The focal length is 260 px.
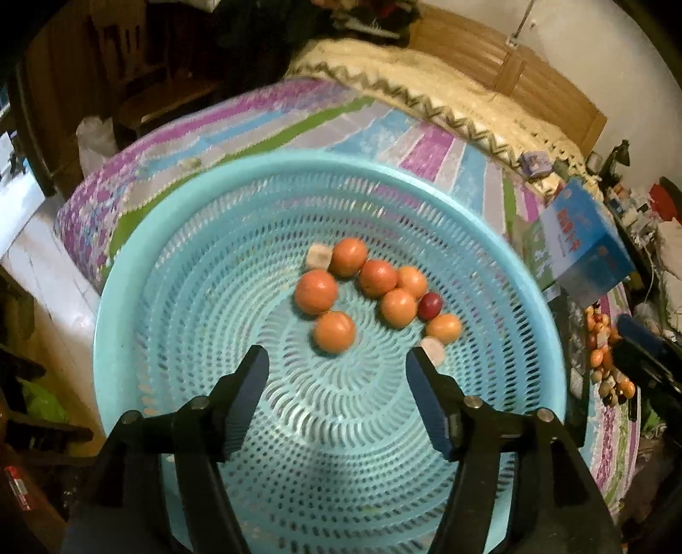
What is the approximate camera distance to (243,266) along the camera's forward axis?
0.807 ft

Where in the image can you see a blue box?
[588, 243]

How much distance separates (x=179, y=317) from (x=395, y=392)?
0.200 m

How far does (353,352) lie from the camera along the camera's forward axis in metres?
0.245

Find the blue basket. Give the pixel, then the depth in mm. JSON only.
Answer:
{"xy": [128, 324], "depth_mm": 109}

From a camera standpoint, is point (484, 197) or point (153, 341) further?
point (484, 197)

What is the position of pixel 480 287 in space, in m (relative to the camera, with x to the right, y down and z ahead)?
(0.152, 0.003, 0.256)

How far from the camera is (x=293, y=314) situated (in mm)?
254

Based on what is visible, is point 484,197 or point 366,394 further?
point 484,197

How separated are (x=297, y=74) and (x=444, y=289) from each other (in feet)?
2.950

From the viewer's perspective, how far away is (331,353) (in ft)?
0.783

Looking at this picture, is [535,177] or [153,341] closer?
[153,341]

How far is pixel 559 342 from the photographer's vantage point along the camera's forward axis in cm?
17.5

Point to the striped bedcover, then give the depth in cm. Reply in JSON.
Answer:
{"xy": [264, 115], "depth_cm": 46.5}

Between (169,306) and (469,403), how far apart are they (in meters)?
0.187

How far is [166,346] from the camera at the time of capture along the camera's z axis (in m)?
0.147

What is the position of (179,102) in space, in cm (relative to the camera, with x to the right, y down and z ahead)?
(-56.5, -64.0, 62.0)

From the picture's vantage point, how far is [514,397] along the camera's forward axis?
18.1cm

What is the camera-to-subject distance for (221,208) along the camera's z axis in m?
0.198

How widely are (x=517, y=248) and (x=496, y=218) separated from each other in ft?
0.306
